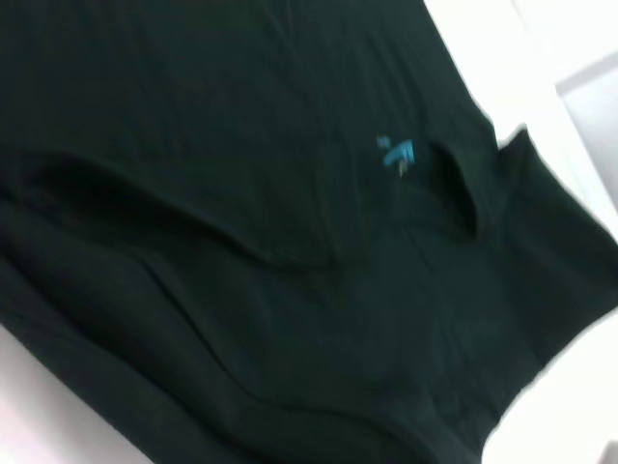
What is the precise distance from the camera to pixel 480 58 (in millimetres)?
655

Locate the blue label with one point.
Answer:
(396, 152)

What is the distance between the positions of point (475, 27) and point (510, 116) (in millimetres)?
122

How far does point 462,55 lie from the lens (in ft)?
2.006

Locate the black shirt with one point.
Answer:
[241,242]

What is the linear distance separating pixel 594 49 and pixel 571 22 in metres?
0.051

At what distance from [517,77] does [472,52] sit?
12.3cm

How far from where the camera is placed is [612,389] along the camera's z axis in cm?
55.3

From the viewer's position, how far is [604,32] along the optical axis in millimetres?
820

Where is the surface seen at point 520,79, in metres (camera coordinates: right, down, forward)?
(0.274, -0.196, 0.744)

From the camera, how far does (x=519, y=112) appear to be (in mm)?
676

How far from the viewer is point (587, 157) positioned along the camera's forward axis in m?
0.840

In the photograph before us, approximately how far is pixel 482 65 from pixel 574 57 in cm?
28.1

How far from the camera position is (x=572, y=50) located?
84.8 centimetres

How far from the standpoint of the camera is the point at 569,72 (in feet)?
2.798

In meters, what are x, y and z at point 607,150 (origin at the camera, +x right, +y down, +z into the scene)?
(0.433, -0.121, 0.842)
